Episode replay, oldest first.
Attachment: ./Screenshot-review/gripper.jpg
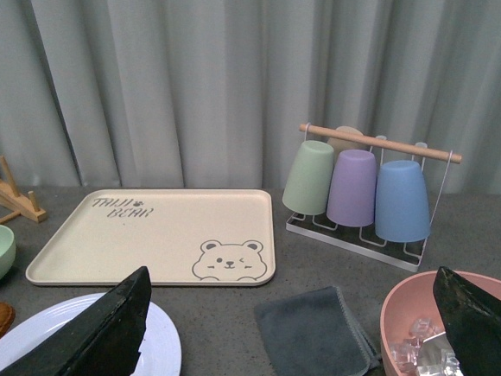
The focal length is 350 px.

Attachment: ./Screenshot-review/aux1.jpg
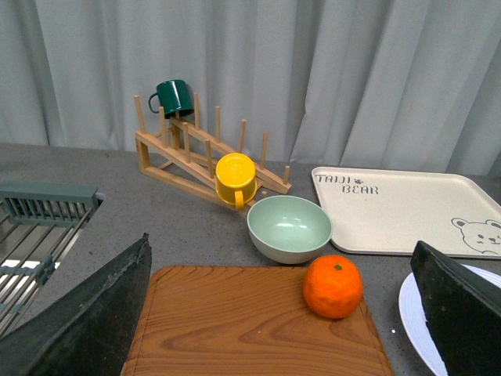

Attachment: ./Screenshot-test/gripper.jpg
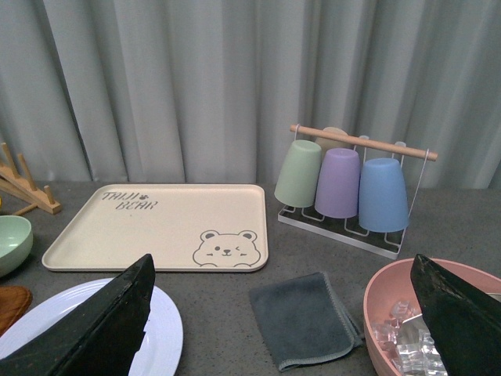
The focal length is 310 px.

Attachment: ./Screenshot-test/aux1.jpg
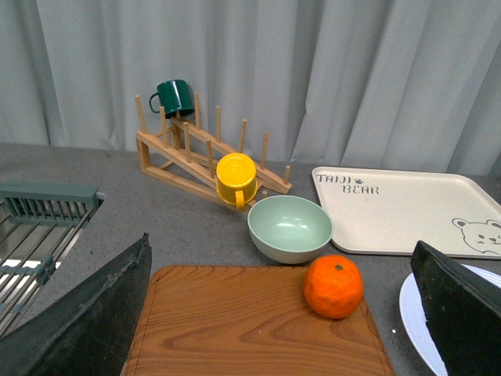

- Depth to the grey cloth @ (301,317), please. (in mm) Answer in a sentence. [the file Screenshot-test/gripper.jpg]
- The grey cloth @ (301,317) sits 423 mm from the camera.
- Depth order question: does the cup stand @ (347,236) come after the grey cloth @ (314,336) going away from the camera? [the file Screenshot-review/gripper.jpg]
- Yes.
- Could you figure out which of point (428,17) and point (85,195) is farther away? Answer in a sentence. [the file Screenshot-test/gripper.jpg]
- Of point (428,17) and point (85,195), the camera is farther from point (85,195).
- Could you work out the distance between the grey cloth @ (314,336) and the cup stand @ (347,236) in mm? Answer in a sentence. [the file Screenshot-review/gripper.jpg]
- The 3D distance between the grey cloth @ (314,336) and the cup stand @ (347,236) comes to 224 mm.
